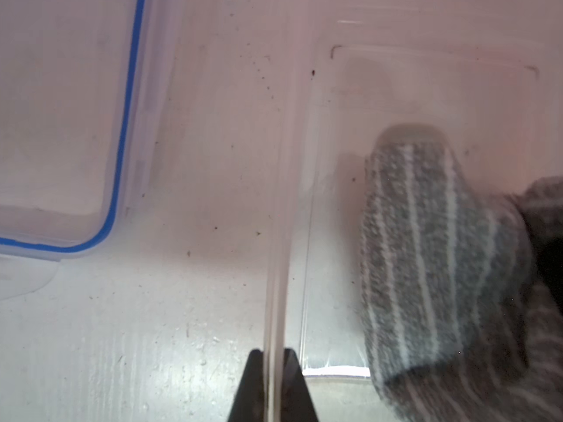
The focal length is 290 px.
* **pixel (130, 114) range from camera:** 13.3 centimetres
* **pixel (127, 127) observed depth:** 13.4 centimetres
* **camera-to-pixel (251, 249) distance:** 15.0 centimetres
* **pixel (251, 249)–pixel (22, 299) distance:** 10.9 centimetres
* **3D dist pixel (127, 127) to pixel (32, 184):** 4.9 centimetres
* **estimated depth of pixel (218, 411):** 15.3 centimetres
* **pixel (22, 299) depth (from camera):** 13.1 centimetres
